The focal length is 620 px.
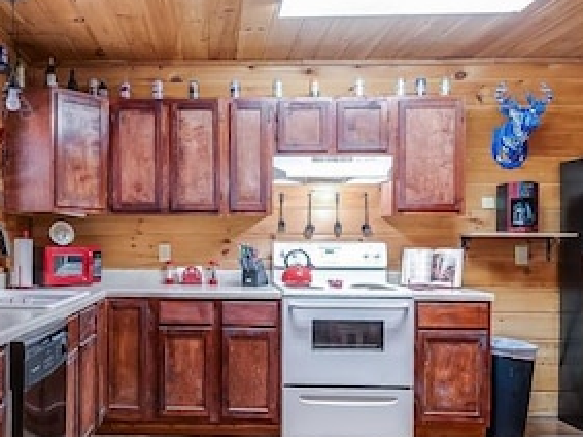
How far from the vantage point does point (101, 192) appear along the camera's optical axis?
3896 mm

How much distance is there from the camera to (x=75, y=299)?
276 cm

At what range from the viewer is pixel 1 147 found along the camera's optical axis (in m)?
3.56

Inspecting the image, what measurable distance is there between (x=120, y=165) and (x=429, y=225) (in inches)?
84.8

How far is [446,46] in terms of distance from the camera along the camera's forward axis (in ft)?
14.3

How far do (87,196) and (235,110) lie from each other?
3.67 feet

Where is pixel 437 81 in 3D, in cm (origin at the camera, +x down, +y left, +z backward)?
(-93, -95, -463)

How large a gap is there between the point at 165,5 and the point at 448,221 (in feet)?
7.92

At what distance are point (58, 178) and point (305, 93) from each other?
182 cm

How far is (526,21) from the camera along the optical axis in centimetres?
397

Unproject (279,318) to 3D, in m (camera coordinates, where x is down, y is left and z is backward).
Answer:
(0.61, 0.09, -3.79)

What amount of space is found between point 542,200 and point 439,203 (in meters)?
0.88

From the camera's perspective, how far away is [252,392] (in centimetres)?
373

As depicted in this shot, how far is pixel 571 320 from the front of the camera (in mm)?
4468

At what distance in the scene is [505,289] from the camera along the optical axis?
4.62 meters

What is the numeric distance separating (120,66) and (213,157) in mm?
1010

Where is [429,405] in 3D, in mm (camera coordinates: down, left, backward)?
(1125, -791, -3881)

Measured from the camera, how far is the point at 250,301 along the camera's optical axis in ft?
12.4
